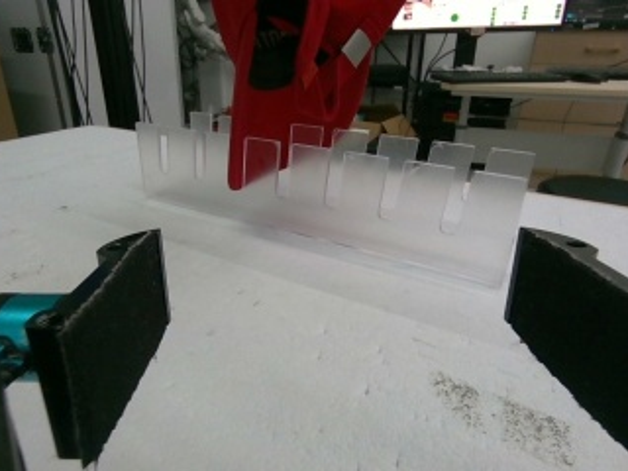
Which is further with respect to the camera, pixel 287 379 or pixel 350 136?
pixel 350 136

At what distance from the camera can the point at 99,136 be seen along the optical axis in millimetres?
603

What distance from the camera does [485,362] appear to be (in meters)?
0.195

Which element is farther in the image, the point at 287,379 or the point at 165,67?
the point at 165,67

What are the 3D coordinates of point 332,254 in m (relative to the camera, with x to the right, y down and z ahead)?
(0.012, 0.012, 0.286)

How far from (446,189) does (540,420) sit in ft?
0.408

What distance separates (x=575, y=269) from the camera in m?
0.084

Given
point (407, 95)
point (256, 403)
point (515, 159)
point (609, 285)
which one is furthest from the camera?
point (407, 95)

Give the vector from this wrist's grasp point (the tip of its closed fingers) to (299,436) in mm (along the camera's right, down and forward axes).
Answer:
(-8, 67, 43)

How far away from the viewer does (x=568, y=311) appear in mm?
85

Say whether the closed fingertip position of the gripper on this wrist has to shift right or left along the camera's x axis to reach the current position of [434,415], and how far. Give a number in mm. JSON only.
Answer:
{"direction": "right", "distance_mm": 43}

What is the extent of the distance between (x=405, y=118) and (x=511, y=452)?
297.2 centimetres

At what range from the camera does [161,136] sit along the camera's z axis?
0.338 m

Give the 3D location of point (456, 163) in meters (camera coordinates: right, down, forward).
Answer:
(0.091, -0.046, 0.280)

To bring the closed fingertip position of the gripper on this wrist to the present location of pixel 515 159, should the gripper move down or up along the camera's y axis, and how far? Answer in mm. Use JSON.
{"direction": "up", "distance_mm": 54}

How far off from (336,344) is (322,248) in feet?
0.330

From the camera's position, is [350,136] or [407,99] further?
[407,99]

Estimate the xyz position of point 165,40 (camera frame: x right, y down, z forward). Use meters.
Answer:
(-0.848, -1.119, 2.388)

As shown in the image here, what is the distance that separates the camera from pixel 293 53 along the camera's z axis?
276 mm

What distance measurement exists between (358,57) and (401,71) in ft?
9.717

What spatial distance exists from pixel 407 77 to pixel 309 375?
3160 millimetres

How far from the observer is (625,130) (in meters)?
1.626

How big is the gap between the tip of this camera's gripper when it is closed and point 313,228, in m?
0.189

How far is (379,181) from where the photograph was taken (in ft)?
0.862

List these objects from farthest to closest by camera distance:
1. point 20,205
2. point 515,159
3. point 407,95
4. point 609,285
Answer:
point 407,95 > point 20,205 > point 515,159 > point 609,285

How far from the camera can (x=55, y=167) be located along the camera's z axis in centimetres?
45.8

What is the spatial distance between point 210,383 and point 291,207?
153 mm
